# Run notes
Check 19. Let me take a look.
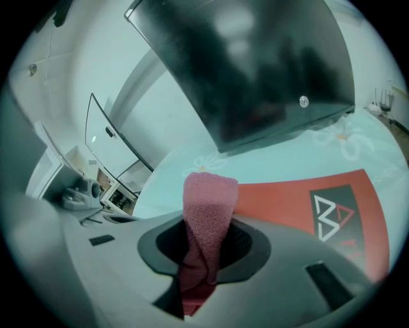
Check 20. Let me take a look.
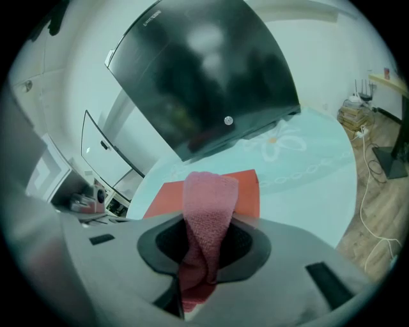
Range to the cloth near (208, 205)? 2.8 inches
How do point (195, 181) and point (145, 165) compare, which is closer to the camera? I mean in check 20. Point (195, 181)
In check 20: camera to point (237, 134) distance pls 9.5 inches
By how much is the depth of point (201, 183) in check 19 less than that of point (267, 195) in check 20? 1.9 inches
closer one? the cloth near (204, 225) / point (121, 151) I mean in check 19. The cloth near (204, 225)
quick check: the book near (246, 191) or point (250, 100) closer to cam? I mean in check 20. The book near (246, 191)
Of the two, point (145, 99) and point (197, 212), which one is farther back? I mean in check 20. Point (145, 99)
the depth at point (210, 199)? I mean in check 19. 2.8 inches
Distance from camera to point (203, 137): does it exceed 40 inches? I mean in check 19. No
